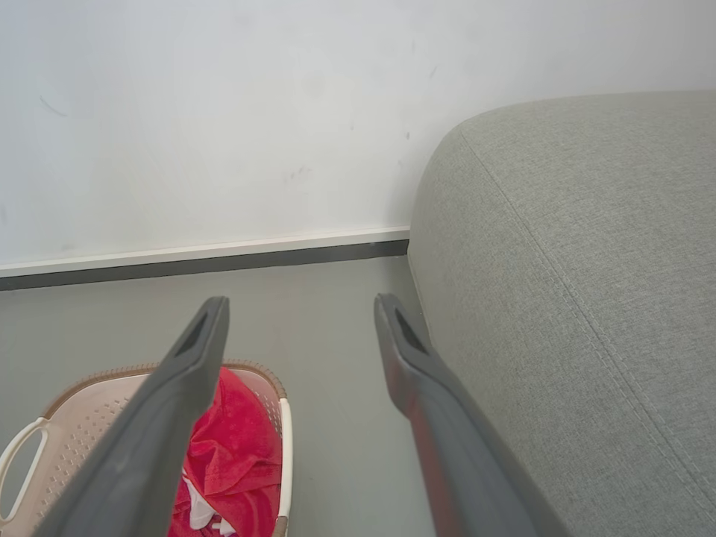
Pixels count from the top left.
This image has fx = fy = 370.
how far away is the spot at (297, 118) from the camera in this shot Approximately 54 cm.
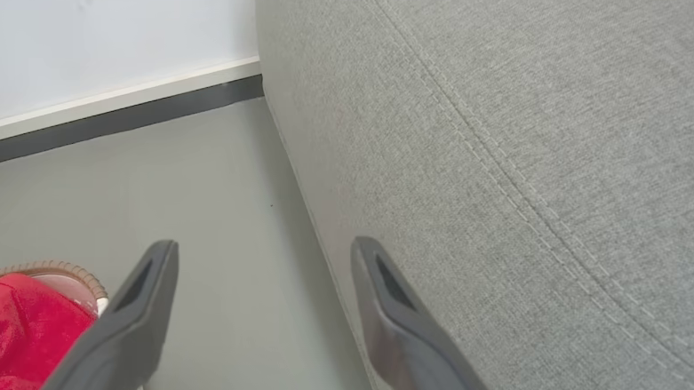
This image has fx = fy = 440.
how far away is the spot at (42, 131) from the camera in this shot Approximately 57 cm.
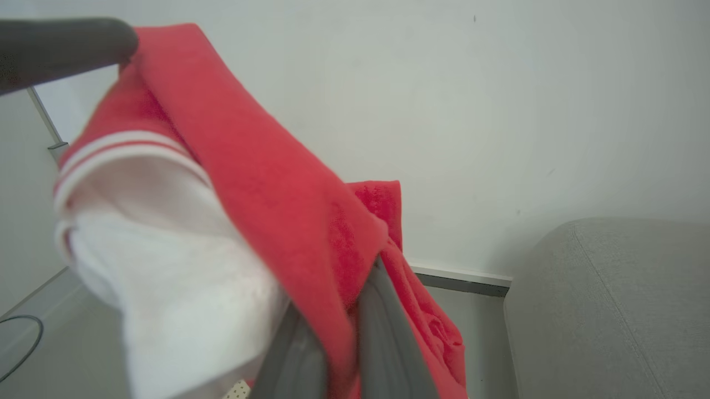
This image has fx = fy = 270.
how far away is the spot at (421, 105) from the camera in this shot Approximately 47 cm.
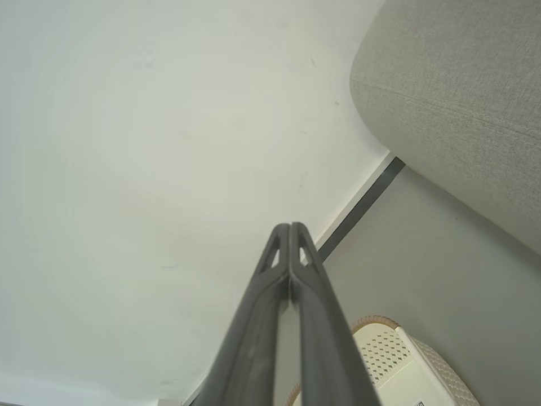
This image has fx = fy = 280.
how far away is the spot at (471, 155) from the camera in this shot Approximately 21 cm.
